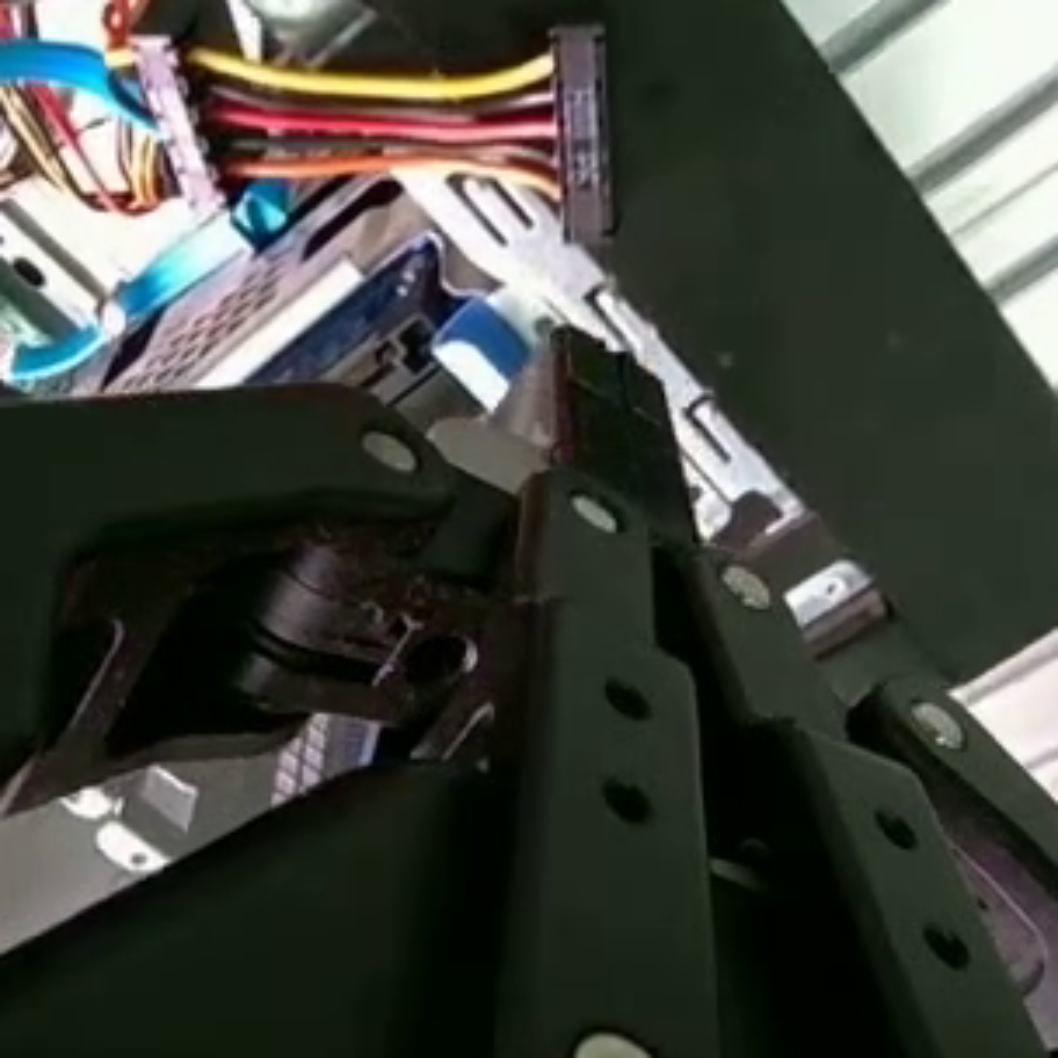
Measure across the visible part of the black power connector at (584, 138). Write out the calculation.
Real size ≈ 2.4 cm
Opposite edges: (578, 25), (590, 250)
Apparent size = √((590 - 578)² + (250 - 25)²) = 225 px
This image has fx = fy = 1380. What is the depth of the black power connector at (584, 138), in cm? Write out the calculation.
Depth = focal length × real size / apparent size = 1380 × 2.4 / 225 = 14.7 cm
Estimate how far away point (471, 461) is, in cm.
13.2
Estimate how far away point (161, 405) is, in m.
0.103
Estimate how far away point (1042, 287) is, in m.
0.367
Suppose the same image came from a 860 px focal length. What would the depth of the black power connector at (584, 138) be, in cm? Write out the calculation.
Depth = focal length × real size / apparent size = 860 × 2.4 / 225 = 9.2 cm
